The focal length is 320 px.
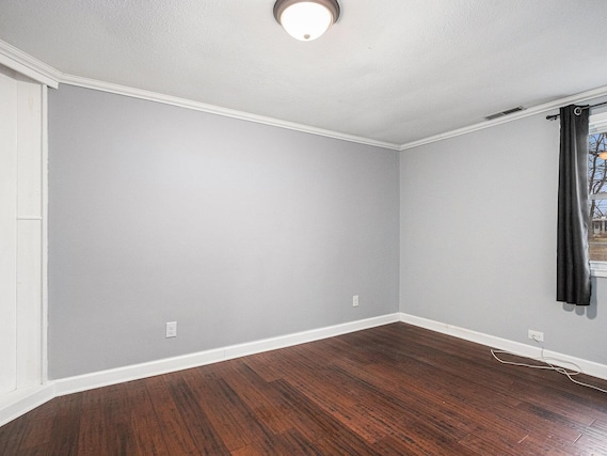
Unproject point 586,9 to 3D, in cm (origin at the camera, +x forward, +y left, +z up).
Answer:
(171, -152, 118)

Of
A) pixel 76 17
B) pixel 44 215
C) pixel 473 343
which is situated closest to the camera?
pixel 76 17

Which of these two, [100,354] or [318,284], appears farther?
[318,284]

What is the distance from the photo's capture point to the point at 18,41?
2.04 metres

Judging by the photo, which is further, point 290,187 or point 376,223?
point 376,223

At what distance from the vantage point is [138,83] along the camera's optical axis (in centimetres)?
263

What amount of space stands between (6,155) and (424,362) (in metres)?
3.77

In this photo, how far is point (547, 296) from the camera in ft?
10.0

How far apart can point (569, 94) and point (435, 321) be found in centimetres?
275

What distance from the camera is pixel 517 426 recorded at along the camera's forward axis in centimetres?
206

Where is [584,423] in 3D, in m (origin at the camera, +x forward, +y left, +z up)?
(2.08, -1.84, -1.28)

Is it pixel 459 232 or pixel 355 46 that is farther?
pixel 459 232

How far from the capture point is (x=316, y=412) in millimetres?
2222

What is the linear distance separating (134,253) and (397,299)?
3369 millimetres

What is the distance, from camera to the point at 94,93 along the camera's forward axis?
8.53 feet

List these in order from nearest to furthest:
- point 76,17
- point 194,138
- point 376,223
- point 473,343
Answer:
point 76,17, point 194,138, point 473,343, point 376,223

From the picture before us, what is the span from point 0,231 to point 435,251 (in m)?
4.20

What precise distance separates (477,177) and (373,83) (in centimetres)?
184

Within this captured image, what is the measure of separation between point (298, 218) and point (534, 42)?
249 centimetres

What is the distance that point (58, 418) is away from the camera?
2.16 meters

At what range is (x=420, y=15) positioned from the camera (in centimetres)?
177

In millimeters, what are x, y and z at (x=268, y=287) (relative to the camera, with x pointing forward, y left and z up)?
(3440, 375, -640)

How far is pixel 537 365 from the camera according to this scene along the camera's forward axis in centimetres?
297
